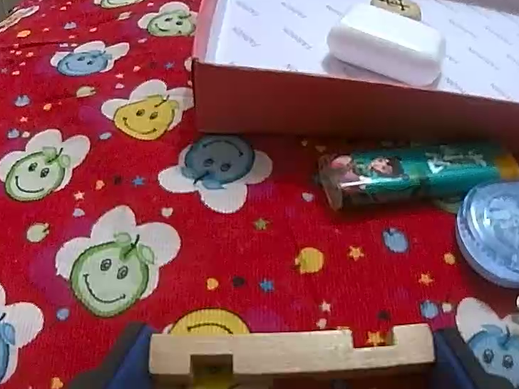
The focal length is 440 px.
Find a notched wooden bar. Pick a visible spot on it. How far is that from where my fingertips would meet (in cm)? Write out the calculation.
Where the fingertips would meet: pixel (287, 329), depth ≈ 13.1 cm
Notched wooden bar: pixel (291, 354), depth ≈ 10.9 cm
Forward = object depth - fingertip depth = 10.9 - 13.1 = -2.2 cm
Right of the fingertips ≈ 0.1 cm
Down from the fingertips ≈ 0.1 cm
Straight-line distance = √(forward² + right² + down²) = √((-2.2)² + 0.1² + 0.1²) = 2.2 cm
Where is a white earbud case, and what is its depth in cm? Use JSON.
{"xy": [388, 43], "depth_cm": 18.4}
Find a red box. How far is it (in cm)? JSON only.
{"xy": [379, 100], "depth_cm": 15.1}
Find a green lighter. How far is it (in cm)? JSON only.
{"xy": [418, 174], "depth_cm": 14.9}
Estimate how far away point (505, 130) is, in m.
0.161
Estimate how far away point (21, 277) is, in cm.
12.4
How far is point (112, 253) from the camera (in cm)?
13.5
